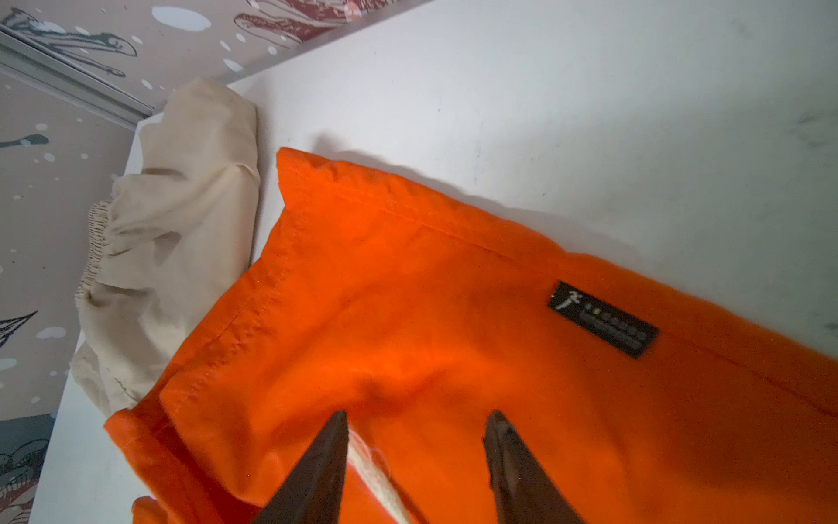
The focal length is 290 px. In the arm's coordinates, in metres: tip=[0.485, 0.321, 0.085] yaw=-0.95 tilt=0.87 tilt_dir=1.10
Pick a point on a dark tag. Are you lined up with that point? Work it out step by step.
Dark tag: pixel (630, 333)
Where the gripper would land if lowered straight down: (471, 398)
Gap right in the image ≈ 0.069 m
Gap up in the image ≈ 0.027 m
Image right, in the arm's axes = (cos(yaw), sin(yaw)) = (cos(-0.95), sin(-0.95)) = (0.582, -0.813)
Image up, in the arm's axes = (-sin(yaw), cos(yaw)) = (0.813, 0.582)
Move = gap right · image right + gap up · image up = 0.069 · (0.582, -0.813) + 0.027 · (0.813, 0.582) = (0.062, -0.040) m
Goal = tip + move = (0.485, 0.321) + (0.062, -0.040) = (0.547, 0.281) m
Length of the move = √(0.062² + (-0.040)²) = 0.074 m
Lined up (within 0.02 m)? 0.074 ≥ 0.02, so no
